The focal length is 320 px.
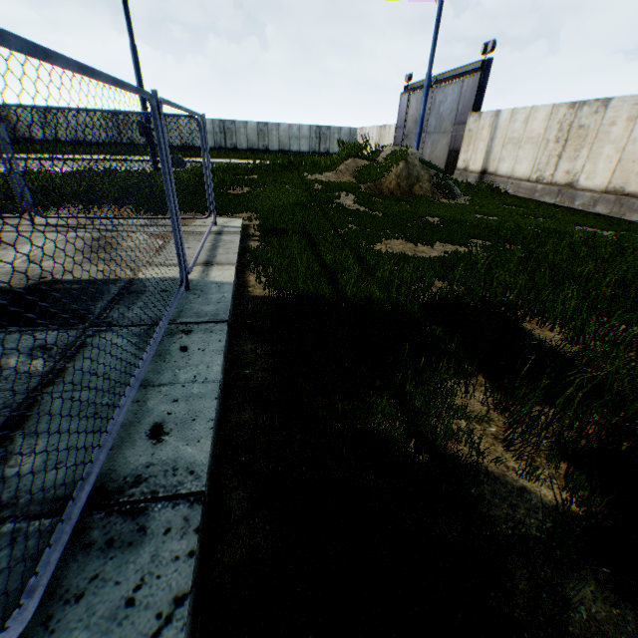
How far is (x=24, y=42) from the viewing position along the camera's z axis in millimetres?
1372

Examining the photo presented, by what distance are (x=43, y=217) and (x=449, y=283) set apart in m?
8.36

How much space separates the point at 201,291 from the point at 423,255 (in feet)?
15.2

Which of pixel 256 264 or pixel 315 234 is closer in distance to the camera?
pixel 256 264

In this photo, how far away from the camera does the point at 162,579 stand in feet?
4.96

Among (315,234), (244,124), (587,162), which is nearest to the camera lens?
(315,234)

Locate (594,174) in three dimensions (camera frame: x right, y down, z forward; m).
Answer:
(10.15, -5.30, 11.74)

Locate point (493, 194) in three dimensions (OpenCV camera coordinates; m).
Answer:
(8.22, -5.83, 14.98)

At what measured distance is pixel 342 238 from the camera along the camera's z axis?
7125 millimetres

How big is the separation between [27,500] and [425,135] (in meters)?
27.9

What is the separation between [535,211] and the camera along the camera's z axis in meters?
11.5

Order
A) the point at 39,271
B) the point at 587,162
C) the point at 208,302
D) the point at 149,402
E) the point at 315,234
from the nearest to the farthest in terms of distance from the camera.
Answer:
the point at 149,402 < the point at 208,302 < the point at 39,271 < the point at 315,234 < the point at 587,162

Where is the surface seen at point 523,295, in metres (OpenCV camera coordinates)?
(2.78, -0.32, 4.32)

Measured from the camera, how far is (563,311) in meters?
4.12

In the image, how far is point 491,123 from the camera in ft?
54.7

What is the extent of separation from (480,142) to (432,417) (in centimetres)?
2005

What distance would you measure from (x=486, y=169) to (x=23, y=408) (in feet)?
67.4

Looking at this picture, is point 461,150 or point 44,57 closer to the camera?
point 44,57

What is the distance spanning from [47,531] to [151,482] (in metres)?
0.50

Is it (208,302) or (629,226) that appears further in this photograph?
(629,226)

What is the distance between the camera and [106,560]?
157cm

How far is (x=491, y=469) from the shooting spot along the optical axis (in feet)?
7.61

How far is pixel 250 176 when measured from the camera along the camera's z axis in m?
13.4
